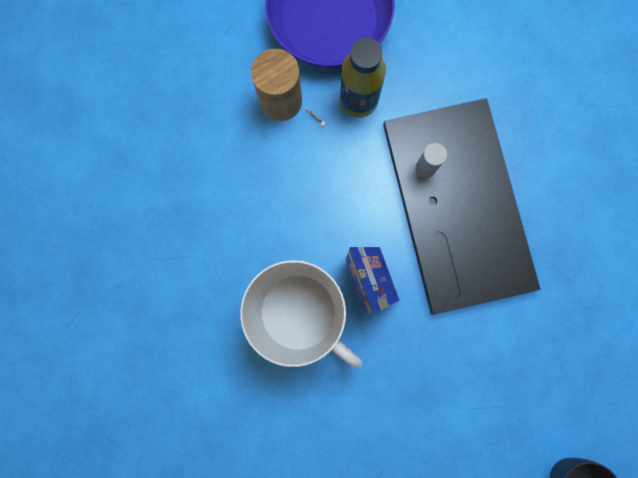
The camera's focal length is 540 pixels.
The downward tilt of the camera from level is 82 deg.
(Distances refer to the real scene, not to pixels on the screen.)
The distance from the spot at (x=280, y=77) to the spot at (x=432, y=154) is 17.0 cm.
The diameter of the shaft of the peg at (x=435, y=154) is 2.3 cm.
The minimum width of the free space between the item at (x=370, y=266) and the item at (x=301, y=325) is 2.0 cm.
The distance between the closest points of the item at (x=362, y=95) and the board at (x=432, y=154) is 1.8 cm.
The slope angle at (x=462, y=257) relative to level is 0 deg.
